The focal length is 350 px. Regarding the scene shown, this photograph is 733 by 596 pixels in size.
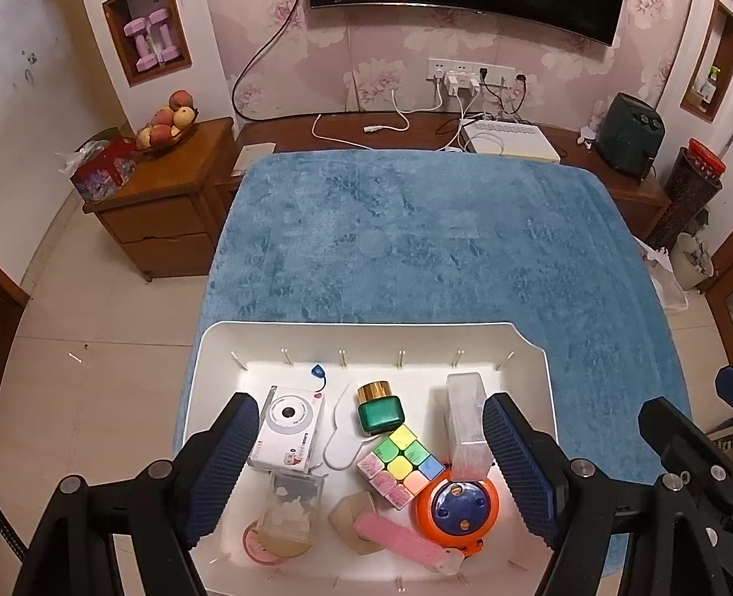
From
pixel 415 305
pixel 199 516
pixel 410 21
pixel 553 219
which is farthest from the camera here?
pixel 410 21

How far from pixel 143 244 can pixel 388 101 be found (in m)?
1.047

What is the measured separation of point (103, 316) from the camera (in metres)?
1.168

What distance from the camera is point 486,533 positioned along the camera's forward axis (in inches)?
9.53

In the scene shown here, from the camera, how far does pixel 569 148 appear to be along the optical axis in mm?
1095

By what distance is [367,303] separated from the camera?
1.321ft

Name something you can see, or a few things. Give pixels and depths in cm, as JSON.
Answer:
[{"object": "white tray", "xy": [366, 333], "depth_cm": 30.4}]

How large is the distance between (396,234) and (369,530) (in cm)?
35.5

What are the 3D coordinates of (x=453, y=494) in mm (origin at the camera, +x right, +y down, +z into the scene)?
(76, 171, 259)

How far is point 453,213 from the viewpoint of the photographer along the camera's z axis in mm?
477

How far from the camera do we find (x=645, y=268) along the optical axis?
420 millimetres

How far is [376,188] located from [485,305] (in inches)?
9.55

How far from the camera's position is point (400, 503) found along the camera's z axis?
242 millimetres

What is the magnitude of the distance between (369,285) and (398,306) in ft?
0.148

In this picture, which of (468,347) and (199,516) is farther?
(468,347)

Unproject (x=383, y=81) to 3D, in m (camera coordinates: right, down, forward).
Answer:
(0.060, -0.789, 1.084)

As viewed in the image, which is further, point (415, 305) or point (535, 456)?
point (415, 305)

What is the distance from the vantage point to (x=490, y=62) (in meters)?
0.986
